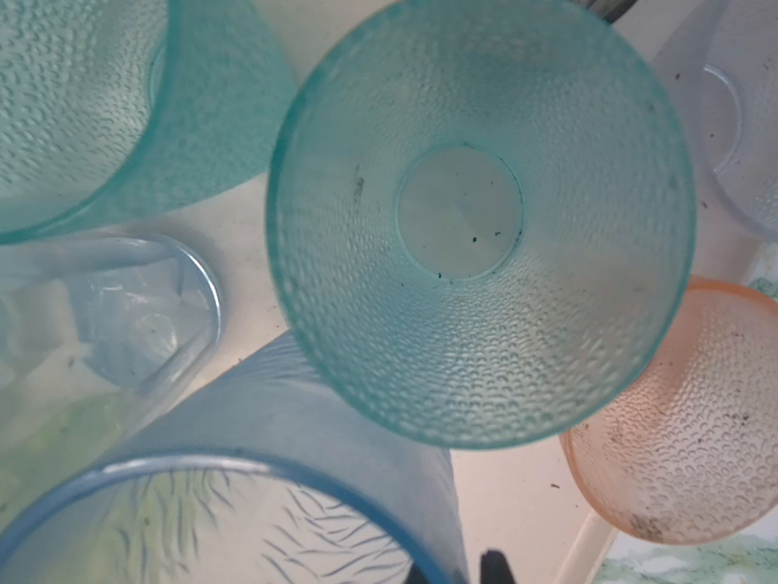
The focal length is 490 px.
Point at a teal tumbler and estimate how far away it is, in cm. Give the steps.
Location: (536, 105)
Edge pixels: (267, 215), (694, 215)
Span in the image = 694 − 267 = 427 px
Real span ≈ 7.7 cm
Distance from the camera = focal length × real span / span in the image = 490 × 7.7 / 427 = 8.8 cm
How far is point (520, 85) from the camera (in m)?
0.088
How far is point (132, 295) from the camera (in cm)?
19.7
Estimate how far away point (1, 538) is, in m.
0.071
